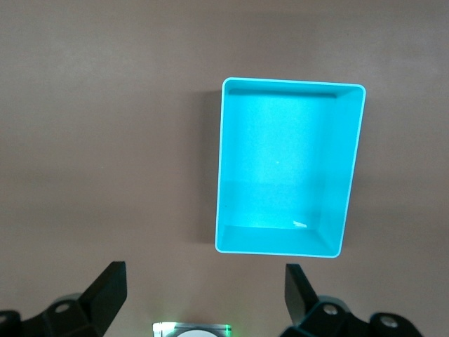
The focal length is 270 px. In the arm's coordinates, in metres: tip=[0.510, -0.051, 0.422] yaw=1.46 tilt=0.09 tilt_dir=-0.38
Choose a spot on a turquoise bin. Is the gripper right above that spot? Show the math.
Turquoise bin: at (290, 133)
Going straight down, the gripper lands at: (223, 158)
Gap right in the picture ≈ 0.139 m
Gap up in the picture ≈ 0.052 m
Picture right, in the arm's axes = (cos(yaw), sin(yaw)) = (cos(1.46), sin(1.46)) = (0.111, 0.994)
Picture up, in the arm's axes = (-sin(yaw), cos(yaw)) = (-0.994, 0.111)
Move = gap right × picture right + gap up × picture up = 0.139 × (0.111, 0.994) + 0.052 × (-0.994, 0.111) = (-0.036, 0.144) m
New position = tip + move = (0.510, -0.051) + (-0.036, 0.144) = (0.474, 0.093) m
Distance to move = √((-0.036)² + 0.144²) = 0.148 m
Lined up (within 0.02 m)? 0.148 ≥ 0.02, so no
